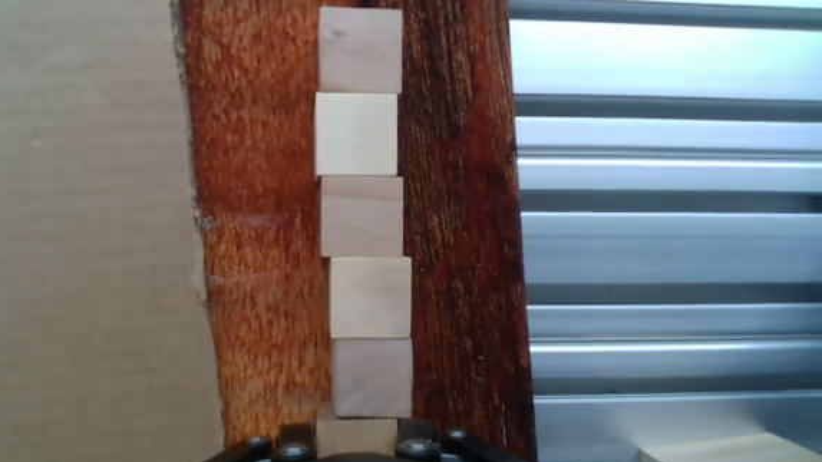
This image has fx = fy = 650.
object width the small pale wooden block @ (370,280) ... 2.9 cm
